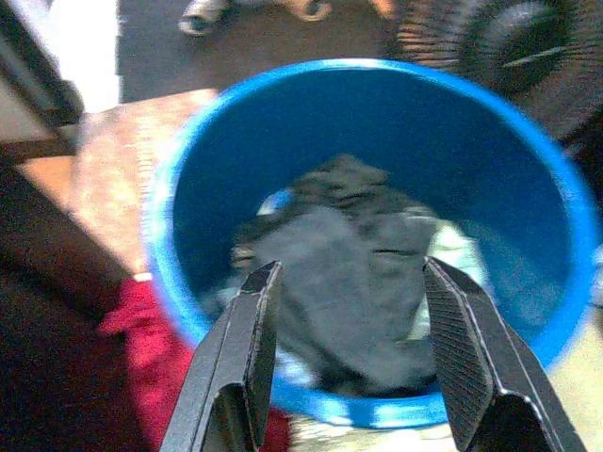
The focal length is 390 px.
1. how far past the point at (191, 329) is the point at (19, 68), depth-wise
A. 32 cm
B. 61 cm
B. 61 cm
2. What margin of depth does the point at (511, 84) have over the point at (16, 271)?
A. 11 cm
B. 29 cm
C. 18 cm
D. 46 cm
C. 18 cm
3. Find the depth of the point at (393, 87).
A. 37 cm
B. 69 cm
A. 37 cm
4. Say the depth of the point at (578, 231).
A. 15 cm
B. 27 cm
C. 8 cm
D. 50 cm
B. 27 cm
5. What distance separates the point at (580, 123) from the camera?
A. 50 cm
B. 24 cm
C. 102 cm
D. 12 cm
A. 50 cm
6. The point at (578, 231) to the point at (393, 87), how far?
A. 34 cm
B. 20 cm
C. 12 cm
B. 20 cm
